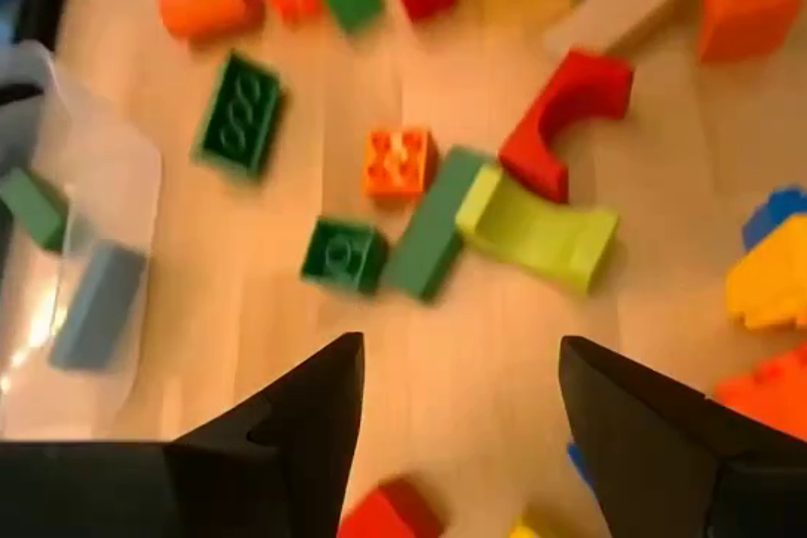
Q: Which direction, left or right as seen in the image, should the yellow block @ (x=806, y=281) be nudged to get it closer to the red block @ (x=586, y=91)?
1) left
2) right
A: 1
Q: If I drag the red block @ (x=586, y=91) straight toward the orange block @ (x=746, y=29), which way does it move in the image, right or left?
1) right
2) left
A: 1
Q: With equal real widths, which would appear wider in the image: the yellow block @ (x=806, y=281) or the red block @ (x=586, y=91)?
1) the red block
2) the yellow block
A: 2
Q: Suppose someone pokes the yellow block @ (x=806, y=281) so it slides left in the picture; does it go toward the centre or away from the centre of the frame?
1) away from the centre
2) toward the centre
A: 2
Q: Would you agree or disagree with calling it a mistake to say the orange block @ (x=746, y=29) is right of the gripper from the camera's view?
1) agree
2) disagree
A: 2
